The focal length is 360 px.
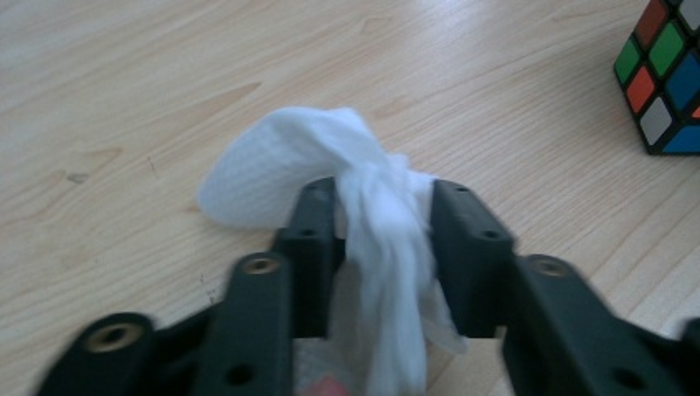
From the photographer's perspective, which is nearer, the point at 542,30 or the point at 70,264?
the point at 70,264

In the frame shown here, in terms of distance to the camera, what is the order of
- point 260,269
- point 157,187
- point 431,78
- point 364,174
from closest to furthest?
point 260,269 → point 364,174 → point 157,187 → point 431,78

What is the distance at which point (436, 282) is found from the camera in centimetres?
8.8

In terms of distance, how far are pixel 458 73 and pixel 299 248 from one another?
140 millimetres

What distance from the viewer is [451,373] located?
0.109 metres

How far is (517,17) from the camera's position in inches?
7.68

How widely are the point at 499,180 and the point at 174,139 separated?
146 mm

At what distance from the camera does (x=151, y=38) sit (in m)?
0.210

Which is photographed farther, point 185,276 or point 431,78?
point 431,78

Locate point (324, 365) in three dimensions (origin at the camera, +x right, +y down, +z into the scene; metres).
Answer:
(-0.007, 0.043, 0.093)

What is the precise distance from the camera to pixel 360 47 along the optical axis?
0.629 feet

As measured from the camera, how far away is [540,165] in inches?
5.72

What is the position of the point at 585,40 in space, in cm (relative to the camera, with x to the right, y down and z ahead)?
(12.0, -8.1, 18.2)

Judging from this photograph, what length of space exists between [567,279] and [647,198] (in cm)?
10.2

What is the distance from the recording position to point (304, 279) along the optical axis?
75 millimetres

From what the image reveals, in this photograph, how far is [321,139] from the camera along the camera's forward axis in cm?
10.3

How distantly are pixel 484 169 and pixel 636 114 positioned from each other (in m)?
0.071

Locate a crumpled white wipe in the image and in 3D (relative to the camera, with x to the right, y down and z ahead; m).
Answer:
(281, 169), at (-0.022, -0.009, 0.113)
